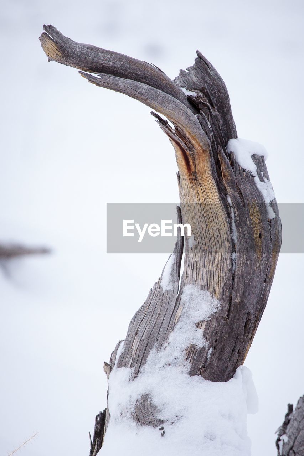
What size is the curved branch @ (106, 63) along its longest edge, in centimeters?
30.2 centimeters.
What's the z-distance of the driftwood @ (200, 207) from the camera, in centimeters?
100.9 centimeters.
